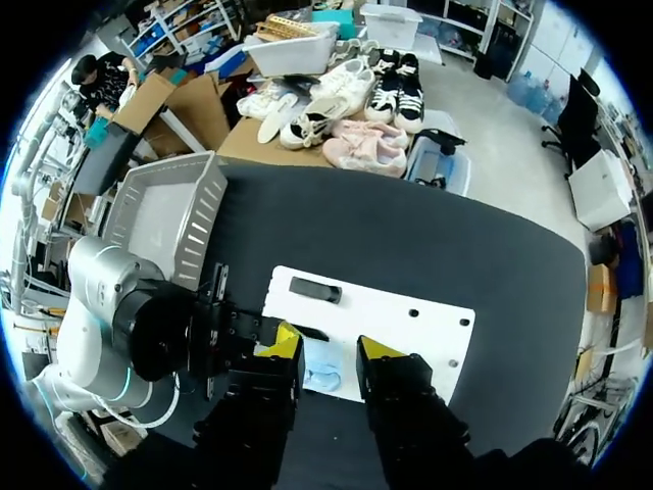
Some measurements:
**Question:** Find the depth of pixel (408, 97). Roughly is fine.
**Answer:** 55 cm.

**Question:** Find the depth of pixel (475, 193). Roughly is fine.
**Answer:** 106 cm.

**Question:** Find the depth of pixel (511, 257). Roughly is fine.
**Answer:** 27 cm.

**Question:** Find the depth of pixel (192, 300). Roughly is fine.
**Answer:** 16 cm.

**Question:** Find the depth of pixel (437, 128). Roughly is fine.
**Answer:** 115 cm.

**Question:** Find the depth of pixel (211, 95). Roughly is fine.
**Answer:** 88 cm.

